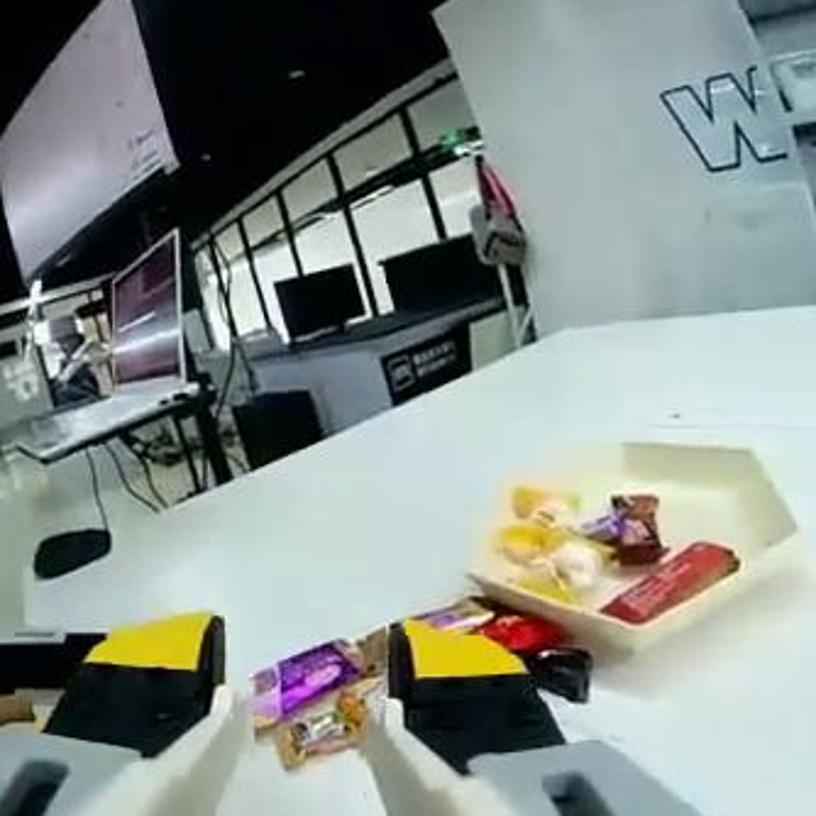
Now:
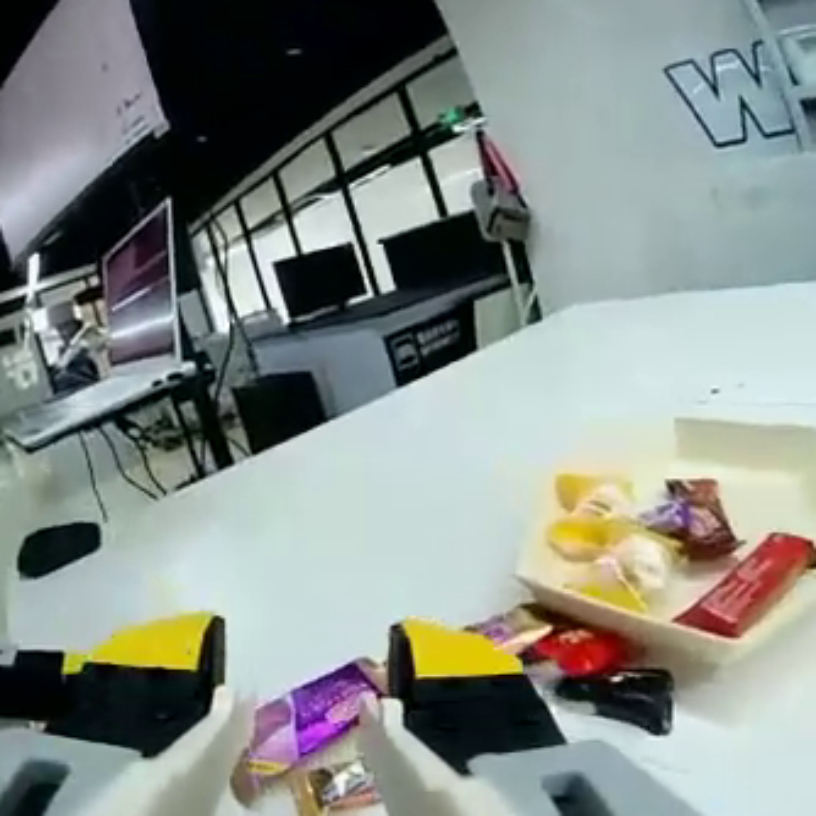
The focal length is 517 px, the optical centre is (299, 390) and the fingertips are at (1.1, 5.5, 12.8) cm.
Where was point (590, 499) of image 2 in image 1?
[538, 510]
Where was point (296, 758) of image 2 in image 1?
[280, 714]
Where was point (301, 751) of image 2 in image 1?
[283, 708]
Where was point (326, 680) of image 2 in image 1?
[306, 654]
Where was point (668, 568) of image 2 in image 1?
[598, 569]
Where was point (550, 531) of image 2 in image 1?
[501, 536]
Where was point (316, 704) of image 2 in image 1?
[297, 672]
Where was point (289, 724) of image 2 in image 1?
[275, 688]
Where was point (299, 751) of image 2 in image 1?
[281, 708]
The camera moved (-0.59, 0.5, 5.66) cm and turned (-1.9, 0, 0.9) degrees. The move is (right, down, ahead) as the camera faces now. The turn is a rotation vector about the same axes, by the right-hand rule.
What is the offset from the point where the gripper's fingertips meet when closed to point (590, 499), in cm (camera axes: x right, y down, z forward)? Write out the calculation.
Match in image 1: (538, 510)
Lens distortion: too large to triangulate
Depth by eye ≈ 26.2 cm
Right of the camera ≈ 16.9 cm
Down from the camera ≈ 6.4 cm
From the fingertips = (right, down, depth) - fingertips = (16.9, 6.4, 26.2) - (1.1, 5.5, 12.8) = (15.8, 0.9, 13.4) cm
Is that point where the fingertips would close? no
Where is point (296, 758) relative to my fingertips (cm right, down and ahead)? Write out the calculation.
Match in image 1: (280, 714)
Lens distortion: too large to triangulate
Depth by eye ≈ 17.0 cm
Right of the camera ≈ -0.1 cm
Down from the camera ≈ 14.9 cm
From the fingertips = (right, down, depth) - fingertips = (-0.1, 14.9, 17.0) - (1.1, 5.5, 12.8) = (-1.2, 9.4, 4.2) cm
Is that point where the fingertips would close? no
